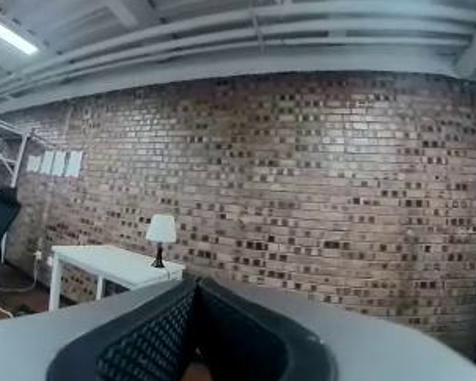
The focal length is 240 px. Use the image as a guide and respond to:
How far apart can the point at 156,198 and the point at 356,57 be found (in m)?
2.070

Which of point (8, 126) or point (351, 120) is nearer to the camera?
point (351, 120)

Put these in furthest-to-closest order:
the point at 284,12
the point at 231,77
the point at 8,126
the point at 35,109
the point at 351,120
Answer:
the point at 35,109 → the point at 8,126 → the point at 231,77 → the point at 351,120 → the point at 284,12

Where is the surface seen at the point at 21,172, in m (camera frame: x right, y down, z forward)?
(-3.003, -0.189, 2.480)

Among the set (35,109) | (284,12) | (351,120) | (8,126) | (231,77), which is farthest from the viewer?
(35,109)

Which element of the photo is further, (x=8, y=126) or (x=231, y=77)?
(x=8, y=126)

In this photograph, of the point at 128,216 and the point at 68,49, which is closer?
the point at 128,216

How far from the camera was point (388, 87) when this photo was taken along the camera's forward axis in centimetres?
166.7

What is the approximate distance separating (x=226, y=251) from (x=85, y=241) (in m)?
1.442

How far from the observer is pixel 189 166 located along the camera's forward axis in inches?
75.70

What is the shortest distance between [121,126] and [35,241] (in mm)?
1798

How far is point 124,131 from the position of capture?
213.9 centimetres

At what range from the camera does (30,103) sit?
2.717 meters

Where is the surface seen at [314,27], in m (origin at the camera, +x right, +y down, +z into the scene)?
(0.598, -1.150, 1.487)

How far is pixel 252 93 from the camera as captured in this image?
1.909 meters

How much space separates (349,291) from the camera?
5.054 feet

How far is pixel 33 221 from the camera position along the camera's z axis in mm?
2270

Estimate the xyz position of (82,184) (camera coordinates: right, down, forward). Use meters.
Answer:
(-1.623, -0.031, 2.161)

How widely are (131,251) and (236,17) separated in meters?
2.069

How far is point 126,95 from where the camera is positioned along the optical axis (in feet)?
7.296

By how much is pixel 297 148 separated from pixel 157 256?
1273 mm

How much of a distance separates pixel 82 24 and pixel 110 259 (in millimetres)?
2523

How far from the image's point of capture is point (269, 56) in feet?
6.302
